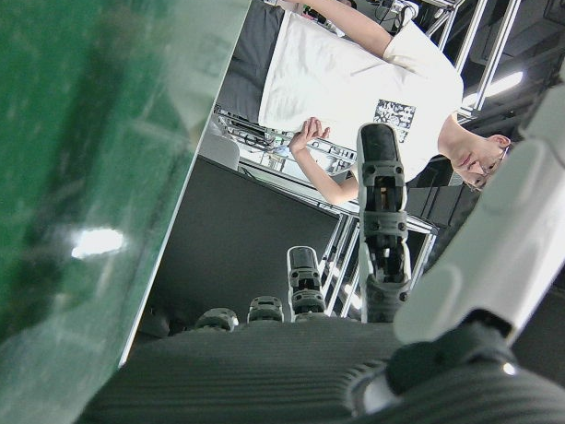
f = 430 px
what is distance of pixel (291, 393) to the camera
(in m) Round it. 0.07m
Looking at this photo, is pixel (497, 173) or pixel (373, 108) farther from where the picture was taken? pixel (373, 108)
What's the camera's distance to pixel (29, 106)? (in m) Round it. 0.08m
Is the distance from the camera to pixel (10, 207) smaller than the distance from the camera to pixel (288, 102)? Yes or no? yes
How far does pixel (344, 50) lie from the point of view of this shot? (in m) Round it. 1.25m
